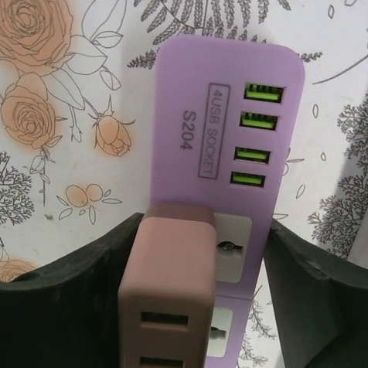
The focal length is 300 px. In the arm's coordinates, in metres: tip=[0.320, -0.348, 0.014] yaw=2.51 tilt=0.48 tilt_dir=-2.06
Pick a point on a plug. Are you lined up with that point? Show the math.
Plug: pixel (169, 283)
Where the gripper would land: (203, 221)
Error right in the picture ≈ -0.003 m
Error up in the picture ≈ 0.020 m, ignoring height (the point only appears below the landing spot because of the viewpoint)
Picture right, in the arm's axes = (cos(yaw), sin(yaw)) = (cos(2.51), sin(2.51)) = (-0.807, 0.590)
Picture up, in the arm's axes = (-sin(yaw), cos(yaw)) = (-0.590, -0.807)
Move = error right * picture right + error up * picture up = -0.003 * (-0.807, 0.590) + 0.020 * (-0.590, -0.807) = (-0.009, -0.018) m
Target = tip + move = (0.320, -0.348) + (-0.009, -0.018) = (0.311, -0.366) m
Length of the move = sqrt((-0.009)^2 + (-0.018)^2) = 0.02012 m
Lined up (within 0.02 m)? 0.02012 >= 0.02, so no
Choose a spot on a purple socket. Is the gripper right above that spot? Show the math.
Purple socket: pixel (219, 97)
Where the gripper would land: (203, 221)
Error right in the picture ≈ 0.009 m
Error up in the picture ≈ 0.062 m
Picture right, in the arm's axes = (cos(yaw), sin(yaw)) = (cos(2.51), sin(2.51)) = (-0.807, 0.590)
Picture up, in the arm's axes = (-sin(yaw), cos(yaw)) = (-0.590, -0.807)
Move = error right * picture right + error up * picture up = 0.009 * (-0.807, 0.590) + 0.062 * (-0.590, -0.807) = (-0.044, -0.045) m
Target = tip + move = (0.320, -0.348) + (-0.044, -0.045) = (0.276, -0.393) m
Length of the move = sqrt((-0.044)^2 + (-0.045)^2) = 0.063 m
Lined up (within 0.02 m)? 0.063 >= 0.02, so no
